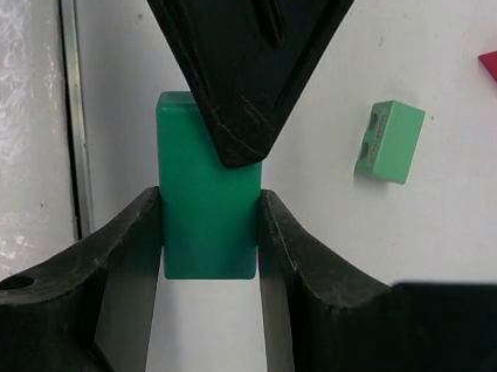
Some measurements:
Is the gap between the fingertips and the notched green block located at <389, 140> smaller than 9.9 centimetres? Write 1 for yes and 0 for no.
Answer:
0
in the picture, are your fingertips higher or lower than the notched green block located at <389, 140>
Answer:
In the picture, the fingertips appear lower than the notched green block located at <389, 140>.
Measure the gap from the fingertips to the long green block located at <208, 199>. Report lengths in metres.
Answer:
Distance is 0.010 metres.
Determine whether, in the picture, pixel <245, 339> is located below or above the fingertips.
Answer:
In the picture, pixel <245, 339> is below the fingertips.
